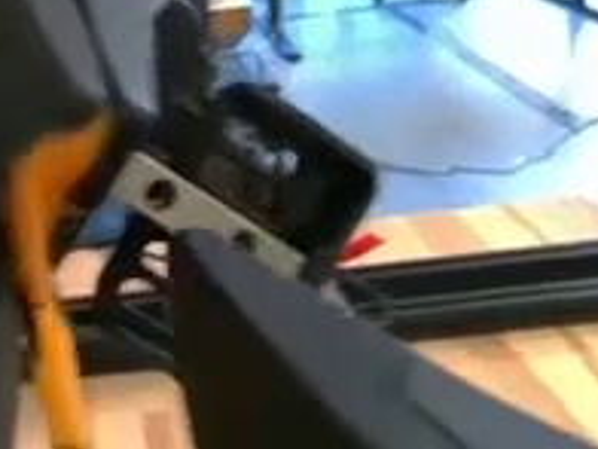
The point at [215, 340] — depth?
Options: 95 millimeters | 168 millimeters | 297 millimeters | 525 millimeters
95 millimeters
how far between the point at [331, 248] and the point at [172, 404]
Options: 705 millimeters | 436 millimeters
436 millimeters
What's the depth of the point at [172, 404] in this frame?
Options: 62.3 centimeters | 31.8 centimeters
62.3 centimeters
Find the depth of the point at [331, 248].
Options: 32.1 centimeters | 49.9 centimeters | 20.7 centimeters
20.7 centimeters
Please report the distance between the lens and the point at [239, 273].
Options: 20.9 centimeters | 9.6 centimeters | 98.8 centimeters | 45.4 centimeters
9.6 centimeters
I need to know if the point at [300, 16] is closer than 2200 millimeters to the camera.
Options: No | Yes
No
